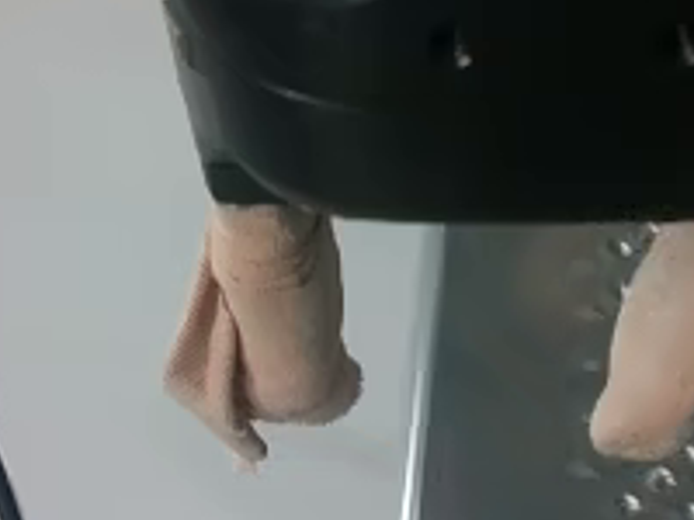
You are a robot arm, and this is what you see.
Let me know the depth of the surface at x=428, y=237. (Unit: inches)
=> about 14.4 in
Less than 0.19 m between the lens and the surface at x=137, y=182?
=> no
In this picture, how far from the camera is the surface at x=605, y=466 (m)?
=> about 0.312 m
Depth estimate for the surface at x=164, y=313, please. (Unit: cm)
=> about 34.2 cm
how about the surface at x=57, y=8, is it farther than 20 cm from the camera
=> yes
